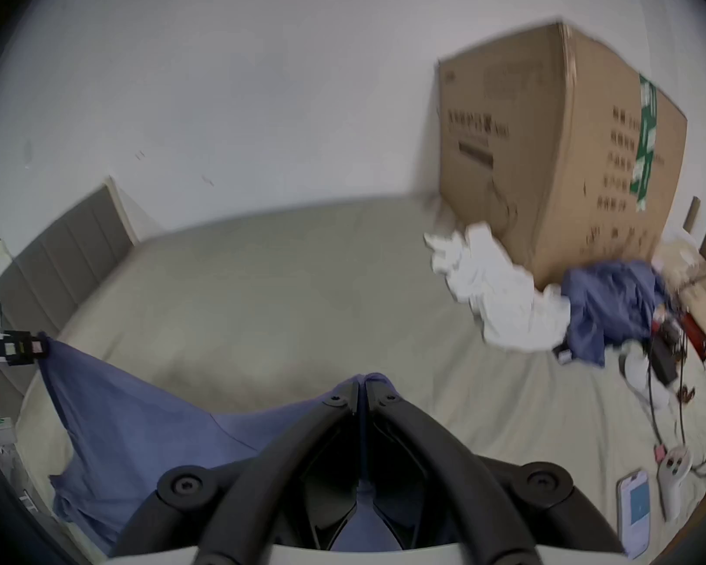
From where the camera stands, is point (435, 305) or point (366, 284) closer? Tell me briefly. -> Should be point (435, 305).
what is distance of point (438, 153) to the camera
(in m) Answer in a sentence. -> The depth is 0.816 meters.
Does the camera see point (376, 313) at a greater distance than point (323, 87)? (yes/no) -> No.
Estimate the distance from the camera to point (378, 334). (in m) Tell me briefly. -> Roughly 0.418 meters from the viewpoint.
From where this photo was taken, how far away is point (400, 365)? (in m) Tell me briefly. -> 0.365 meters, roughly.
How far would I have to move to get from point (438, 153) to point (378, 334) in a straight line? (in m) Tell me briefly. -> About 0.753 meters apart.
Report the point-to-point distance between point (435, 305) and point (366, 284). (in m) Tell me briefly. -> roughly 0.152 meters
